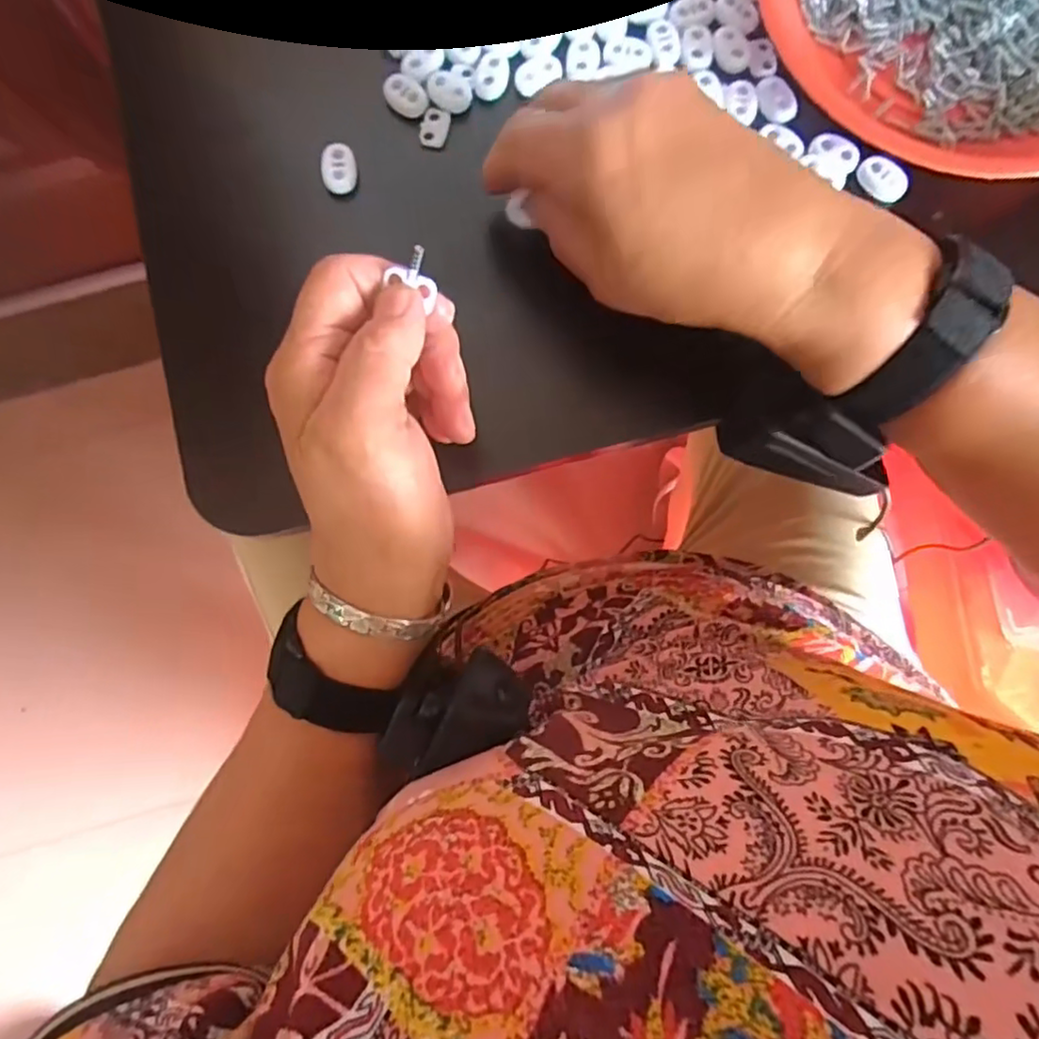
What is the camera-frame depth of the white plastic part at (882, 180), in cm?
28.9
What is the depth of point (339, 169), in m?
0.29
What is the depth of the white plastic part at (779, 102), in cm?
29.5
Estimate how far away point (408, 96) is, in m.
0.30
